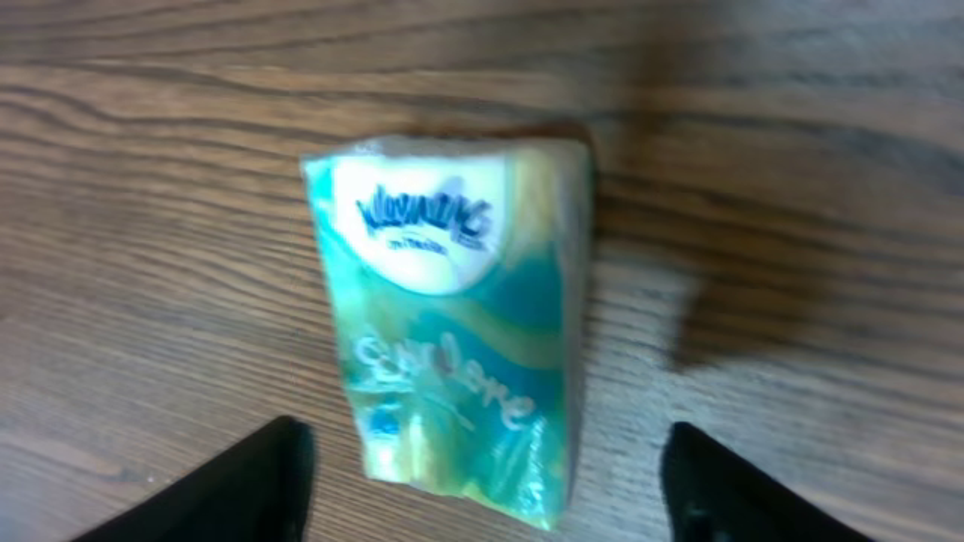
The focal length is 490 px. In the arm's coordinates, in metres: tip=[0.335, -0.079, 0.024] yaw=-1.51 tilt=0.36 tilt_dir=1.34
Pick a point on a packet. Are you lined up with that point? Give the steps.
Packet: at (454, 217)
Where the gripper would land: (478, 445)
Gap right in the picture ≈ -0.004 m
Gap up in the picture ≈ 0.045 m
Picture right, in the arm's axes = (cos(yaw), sin(yaw)) = (cos(-1.51), sin(-1.51)) = (0.061, -0.998)
Picture up, in the arm's axes = (-sin(yaw), cos(yaw)) = (0.998, 0.061)
Move = gap right · picture right + gap up · picture up = -0.004 · (0.061, -0.998) + 0.045 · (0.998, 0.061) = (0.045, 0.007) m
Goal = tip + move = (0.335, -0.079) + (0.045, 0.007) = (0.380, -0.072) m
Length of the move = √(0.045² + 0.007²) = 0.046 m
Lined up (within 0.02 m)? 0.046 ≥ 0.02, so no
